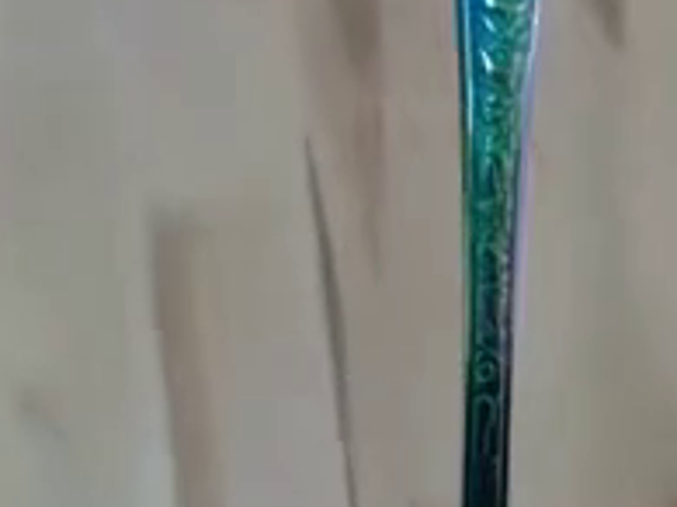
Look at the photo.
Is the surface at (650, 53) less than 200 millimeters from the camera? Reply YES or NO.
NO

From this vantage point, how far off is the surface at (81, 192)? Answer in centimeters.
approx. 30.4 centimeters

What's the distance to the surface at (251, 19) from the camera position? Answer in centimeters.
approx. 31.3 centimeters

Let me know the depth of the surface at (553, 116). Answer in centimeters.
approx. 30.1 centimeters

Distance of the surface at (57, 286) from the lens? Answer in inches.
approx. 11.8 inches

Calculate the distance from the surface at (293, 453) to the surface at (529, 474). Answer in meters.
approx. 0.060 meters

